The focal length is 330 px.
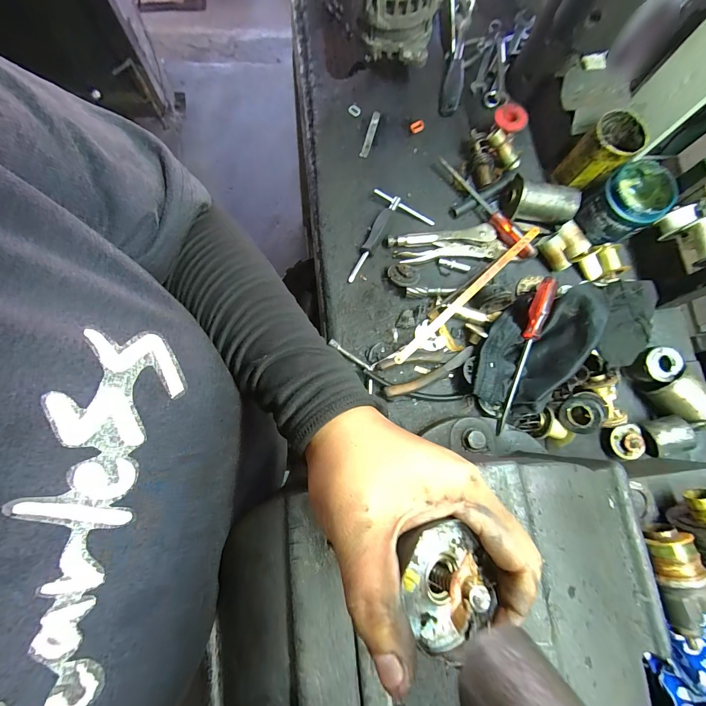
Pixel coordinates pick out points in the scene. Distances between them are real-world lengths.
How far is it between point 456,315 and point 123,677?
479 millimetres

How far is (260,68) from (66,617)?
2198 millimetres

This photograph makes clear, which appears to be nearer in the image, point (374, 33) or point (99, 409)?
point (99, 409)

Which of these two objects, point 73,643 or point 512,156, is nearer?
point 73,643

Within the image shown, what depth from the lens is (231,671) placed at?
204mm

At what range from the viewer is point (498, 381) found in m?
0.450

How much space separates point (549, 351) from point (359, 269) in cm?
29.9

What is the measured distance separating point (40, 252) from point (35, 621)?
0.146 m

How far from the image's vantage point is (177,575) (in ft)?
0.577

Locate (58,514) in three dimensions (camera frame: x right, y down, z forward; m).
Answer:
(-0.116, 0.064, 0.130)

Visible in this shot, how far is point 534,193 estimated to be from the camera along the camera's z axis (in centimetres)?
50.6

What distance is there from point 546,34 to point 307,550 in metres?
0.723

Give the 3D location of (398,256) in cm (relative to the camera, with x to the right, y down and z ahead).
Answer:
(7.3, -15.5, 53.1)

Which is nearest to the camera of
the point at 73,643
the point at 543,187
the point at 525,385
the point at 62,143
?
the point at 73,643

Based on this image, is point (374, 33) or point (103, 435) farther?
point (374, 33)

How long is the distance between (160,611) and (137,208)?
21.7cm

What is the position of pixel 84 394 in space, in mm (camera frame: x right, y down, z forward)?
(-111, 17, 137)

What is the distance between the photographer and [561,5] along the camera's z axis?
1.442 feet

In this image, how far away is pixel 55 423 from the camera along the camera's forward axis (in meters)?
0.129

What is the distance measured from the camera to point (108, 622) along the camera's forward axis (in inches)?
5.82

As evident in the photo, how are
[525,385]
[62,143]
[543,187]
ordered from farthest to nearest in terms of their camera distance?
1. [543,187]
2. [525,385]
3. [62,143]

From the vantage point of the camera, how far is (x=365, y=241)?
0.529 meters

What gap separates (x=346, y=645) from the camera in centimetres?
17.9
